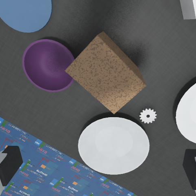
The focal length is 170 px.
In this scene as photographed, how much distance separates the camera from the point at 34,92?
34.2cm

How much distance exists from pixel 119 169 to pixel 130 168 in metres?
0.02

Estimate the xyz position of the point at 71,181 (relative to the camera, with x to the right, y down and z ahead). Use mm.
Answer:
(-219, 705, 1518)

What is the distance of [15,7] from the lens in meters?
0.28

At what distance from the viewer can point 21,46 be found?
0.31 m

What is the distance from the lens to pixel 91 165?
0.38 metres

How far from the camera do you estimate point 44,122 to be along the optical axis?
36.7 cm

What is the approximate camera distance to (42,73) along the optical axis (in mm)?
317

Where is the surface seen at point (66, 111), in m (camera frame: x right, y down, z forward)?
(-0.060, 0.027, 0.353)

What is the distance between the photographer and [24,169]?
1.50 m

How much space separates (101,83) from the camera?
0.22 meters

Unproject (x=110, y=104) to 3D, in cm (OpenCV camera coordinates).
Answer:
(1.7, 0.8, 23.2)

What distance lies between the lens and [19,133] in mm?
1362

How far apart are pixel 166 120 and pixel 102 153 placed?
15.4 centimetres
